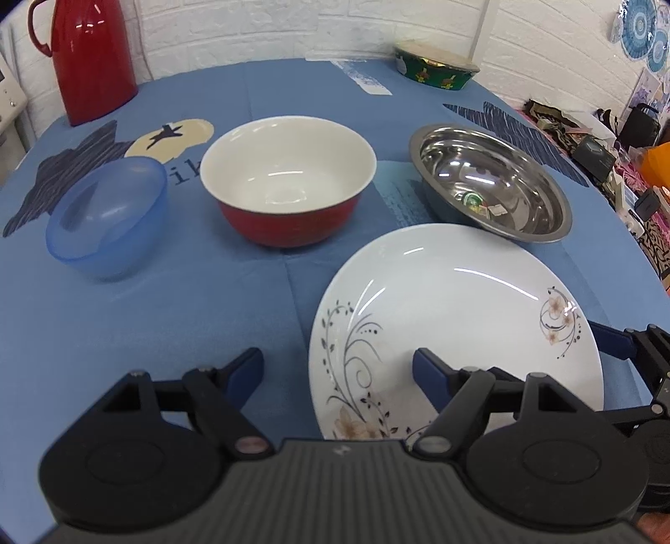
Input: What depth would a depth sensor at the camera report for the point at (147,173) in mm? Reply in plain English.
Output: It's 187mm away.
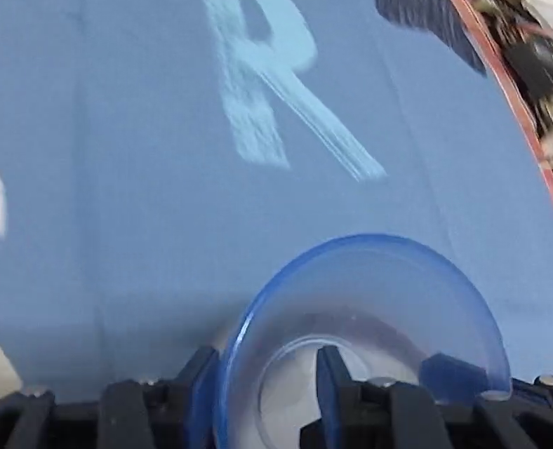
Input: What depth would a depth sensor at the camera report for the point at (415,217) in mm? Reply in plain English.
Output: It's 356mm away.
